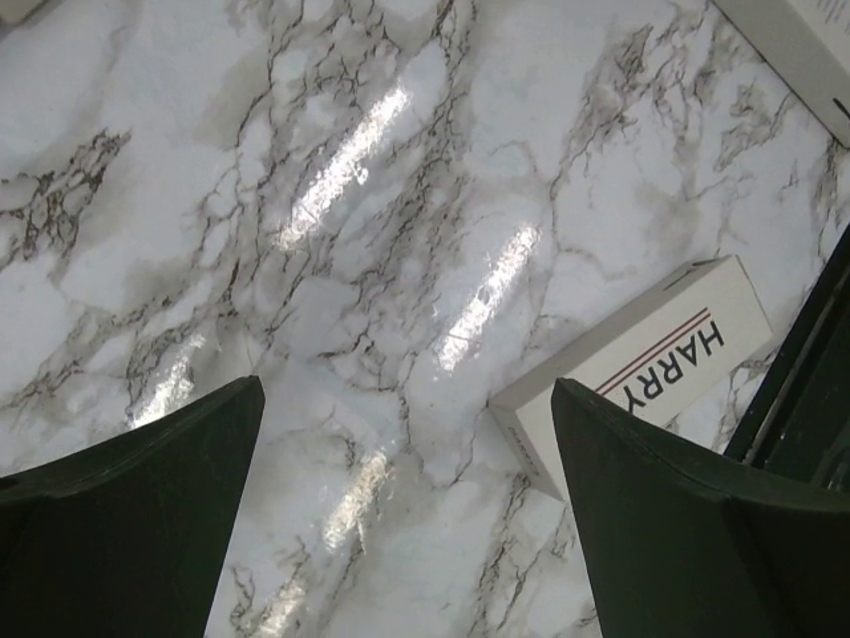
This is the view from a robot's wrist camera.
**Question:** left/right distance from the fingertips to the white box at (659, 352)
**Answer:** right by 131 mm

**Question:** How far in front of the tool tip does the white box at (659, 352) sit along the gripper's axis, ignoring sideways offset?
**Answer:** 87 mm

